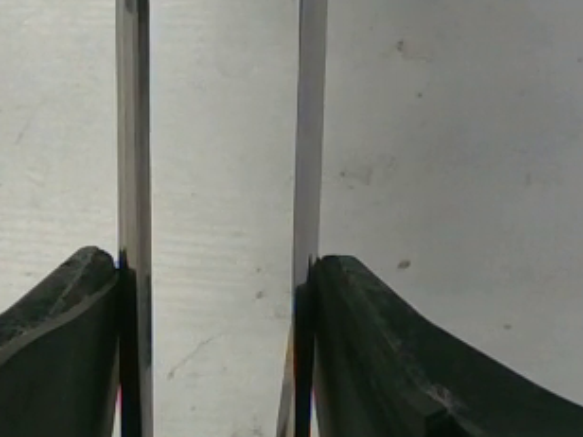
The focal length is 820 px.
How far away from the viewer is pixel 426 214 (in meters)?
0.284

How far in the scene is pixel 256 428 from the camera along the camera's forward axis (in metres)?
0.305

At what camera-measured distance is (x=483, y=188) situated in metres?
0.281

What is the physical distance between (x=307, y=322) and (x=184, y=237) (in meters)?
0.144

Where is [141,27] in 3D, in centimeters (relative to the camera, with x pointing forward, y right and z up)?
(26.3, -4.9, 6.3)

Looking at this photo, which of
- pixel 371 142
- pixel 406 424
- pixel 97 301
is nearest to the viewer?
pixel 406 424

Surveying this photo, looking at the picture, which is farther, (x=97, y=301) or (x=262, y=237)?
(x=262, y=237)

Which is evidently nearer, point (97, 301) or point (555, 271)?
point (97, 301)

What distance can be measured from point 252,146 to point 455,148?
0.067 m

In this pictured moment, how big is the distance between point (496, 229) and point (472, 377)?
0.670ft

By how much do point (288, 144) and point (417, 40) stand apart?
0.177 ft

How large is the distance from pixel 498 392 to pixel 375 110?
19.7 cm

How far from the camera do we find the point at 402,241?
0.286 metres

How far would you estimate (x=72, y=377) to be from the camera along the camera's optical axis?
0.102 m

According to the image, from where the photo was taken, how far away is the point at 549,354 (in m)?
0.299

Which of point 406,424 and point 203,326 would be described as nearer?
point 406,424

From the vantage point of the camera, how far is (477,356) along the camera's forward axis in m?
0.095

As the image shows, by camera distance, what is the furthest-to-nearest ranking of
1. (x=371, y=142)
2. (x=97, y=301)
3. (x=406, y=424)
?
(x=371, y=142) > (x=97, y=301) > (x=406, y=424)

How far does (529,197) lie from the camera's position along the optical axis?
28.2 centimetres

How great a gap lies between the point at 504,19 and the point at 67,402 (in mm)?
210

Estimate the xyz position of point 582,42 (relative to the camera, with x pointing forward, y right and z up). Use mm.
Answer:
(268, 93, 57)

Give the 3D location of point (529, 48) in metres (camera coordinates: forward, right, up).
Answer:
(0.268, 0.076, 0.055)

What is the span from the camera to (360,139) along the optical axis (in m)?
0.276
